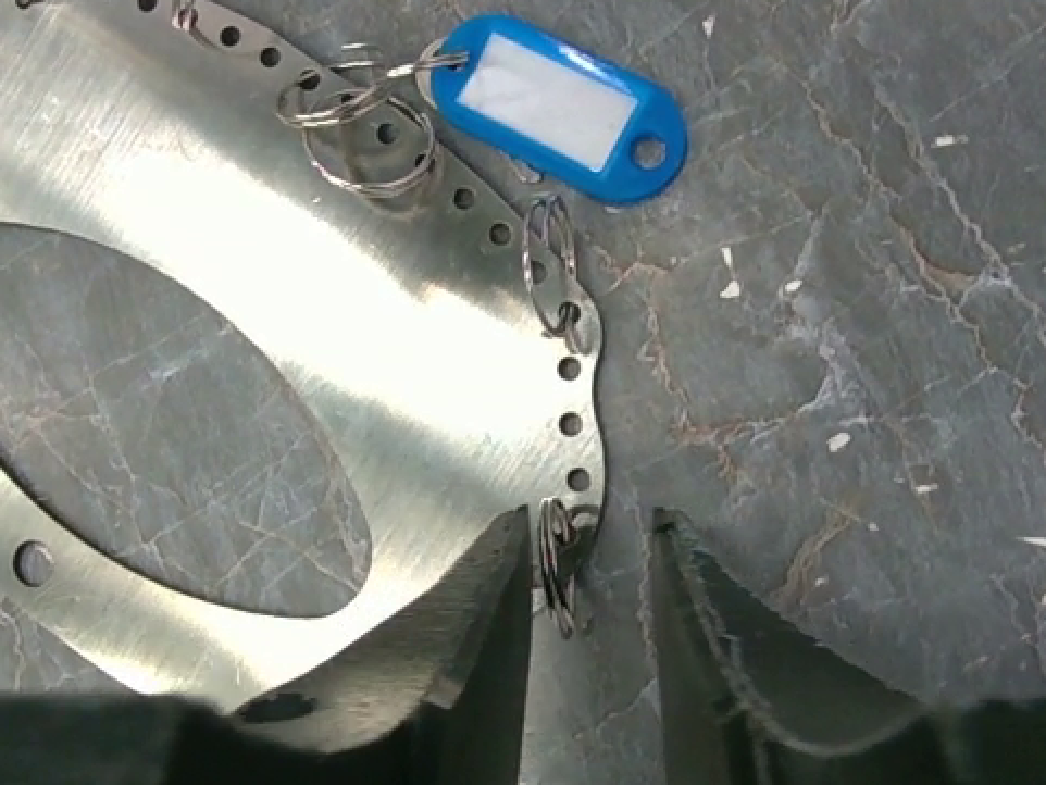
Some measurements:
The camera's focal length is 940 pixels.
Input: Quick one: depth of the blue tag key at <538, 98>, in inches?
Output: ~6.5in
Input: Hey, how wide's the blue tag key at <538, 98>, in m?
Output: ~0.022m
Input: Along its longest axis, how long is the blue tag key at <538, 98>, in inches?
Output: ~1.7in
